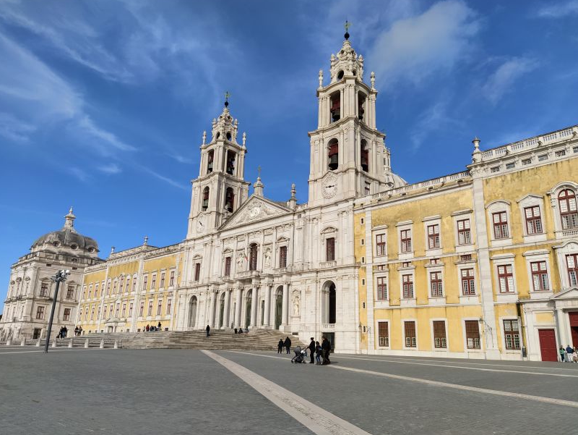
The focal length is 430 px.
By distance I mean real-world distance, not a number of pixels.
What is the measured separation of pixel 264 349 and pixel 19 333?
54.8 m

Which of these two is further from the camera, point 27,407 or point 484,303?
point 484,303

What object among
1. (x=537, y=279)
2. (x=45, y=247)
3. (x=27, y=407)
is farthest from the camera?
(x=45, y=247)

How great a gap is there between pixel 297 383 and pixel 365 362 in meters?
11.7

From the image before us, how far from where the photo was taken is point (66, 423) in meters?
7.82

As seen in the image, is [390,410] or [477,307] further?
[477,307]

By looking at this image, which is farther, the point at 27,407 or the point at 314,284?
the point at 314,284

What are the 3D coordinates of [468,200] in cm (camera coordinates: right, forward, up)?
(1351, 3226, 125)

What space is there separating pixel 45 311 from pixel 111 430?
7804cm

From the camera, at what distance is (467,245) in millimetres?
31645

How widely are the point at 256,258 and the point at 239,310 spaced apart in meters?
6.03

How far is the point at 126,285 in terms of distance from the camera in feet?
218

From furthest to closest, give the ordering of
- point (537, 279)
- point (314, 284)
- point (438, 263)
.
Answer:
point (314, 284) > point (438, 263) > point (537, 279)

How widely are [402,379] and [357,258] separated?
22819 mm

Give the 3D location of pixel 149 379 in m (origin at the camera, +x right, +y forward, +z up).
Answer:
(-4.62, 14.20, -5.35)

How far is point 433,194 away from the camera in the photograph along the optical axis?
34466 millimetres

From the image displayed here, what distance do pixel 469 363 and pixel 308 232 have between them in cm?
2153

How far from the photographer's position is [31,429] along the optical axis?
7311 millimetres

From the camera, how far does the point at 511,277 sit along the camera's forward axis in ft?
94.7

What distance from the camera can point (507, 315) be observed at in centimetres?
2855

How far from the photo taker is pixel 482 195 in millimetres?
31365

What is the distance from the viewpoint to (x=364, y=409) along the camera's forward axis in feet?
32.2

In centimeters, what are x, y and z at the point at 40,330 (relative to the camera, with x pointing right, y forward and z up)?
(-4189, 7249, -1898)
